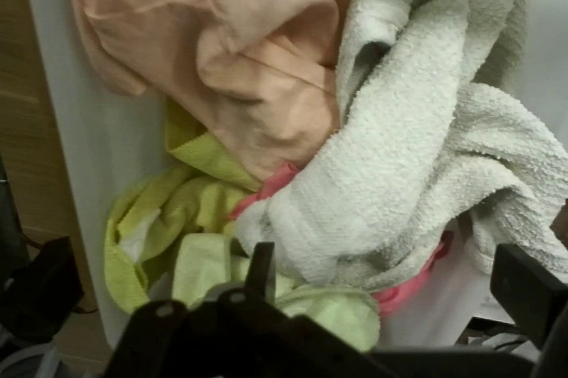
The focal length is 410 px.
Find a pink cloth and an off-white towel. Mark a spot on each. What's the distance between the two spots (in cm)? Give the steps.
Pink cloth: at (278, 180), depth ≈ 26.1 cm
Off-white towel: at (382, 191), depth ≈ 20.5 cm
Gap in the image plane ≈ 5.7 cm
Depth gap = 26.1 - 20.5 = 5.6 cm
Distance = sqrt(gap in the image plane^2 + depth gap^2) = sqrt(5.7^2 + 5.6^2) = 8.0 cm
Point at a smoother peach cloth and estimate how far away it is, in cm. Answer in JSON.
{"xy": [236, 56], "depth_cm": 20.7}
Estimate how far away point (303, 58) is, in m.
0.225
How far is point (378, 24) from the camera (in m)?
0.195
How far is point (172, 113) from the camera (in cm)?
28.1
